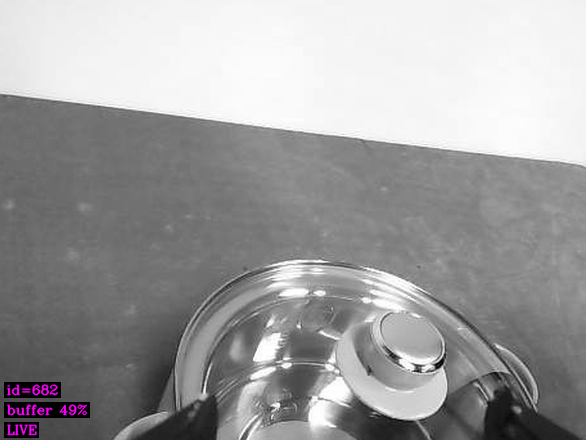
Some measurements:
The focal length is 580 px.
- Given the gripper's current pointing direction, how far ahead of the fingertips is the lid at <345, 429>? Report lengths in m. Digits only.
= 0.28
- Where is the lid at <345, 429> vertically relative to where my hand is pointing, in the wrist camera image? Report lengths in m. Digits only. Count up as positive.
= -0.19
